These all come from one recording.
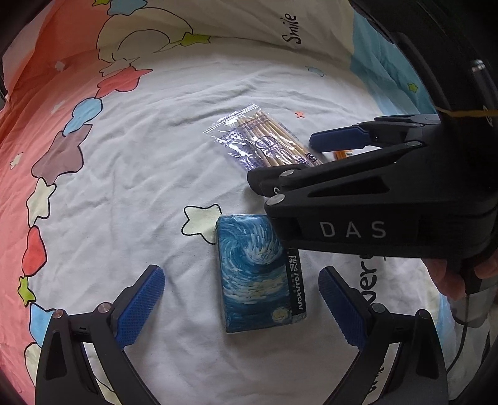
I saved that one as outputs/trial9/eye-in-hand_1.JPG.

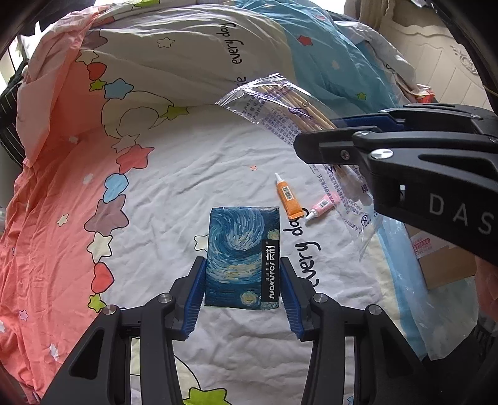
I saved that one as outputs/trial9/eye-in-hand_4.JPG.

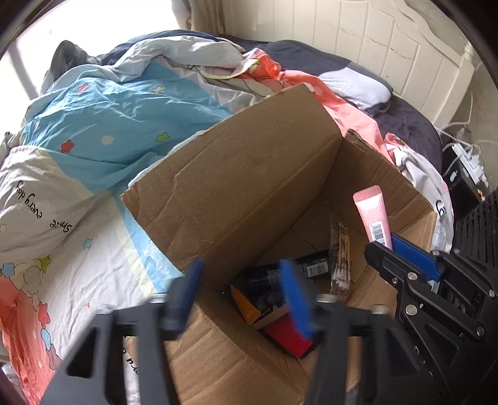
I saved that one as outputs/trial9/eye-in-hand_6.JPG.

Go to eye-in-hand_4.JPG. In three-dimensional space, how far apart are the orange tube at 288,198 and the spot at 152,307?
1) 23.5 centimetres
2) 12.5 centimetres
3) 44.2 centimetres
1) 23.5 centimetres
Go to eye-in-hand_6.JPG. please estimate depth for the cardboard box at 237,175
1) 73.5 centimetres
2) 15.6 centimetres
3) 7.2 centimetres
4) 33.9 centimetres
2) 15.6 centimetres
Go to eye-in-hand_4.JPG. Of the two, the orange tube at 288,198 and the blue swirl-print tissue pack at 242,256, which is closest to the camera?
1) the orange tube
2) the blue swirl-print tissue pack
2) the blue swirl-print tissue pack
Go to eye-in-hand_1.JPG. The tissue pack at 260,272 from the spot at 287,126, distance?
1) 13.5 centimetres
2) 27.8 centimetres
1) 13.5 centimetres
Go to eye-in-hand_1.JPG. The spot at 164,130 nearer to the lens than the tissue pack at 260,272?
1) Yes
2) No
2) No
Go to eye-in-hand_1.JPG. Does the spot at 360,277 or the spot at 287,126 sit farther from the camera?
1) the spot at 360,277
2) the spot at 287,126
2) the spot at 287,126
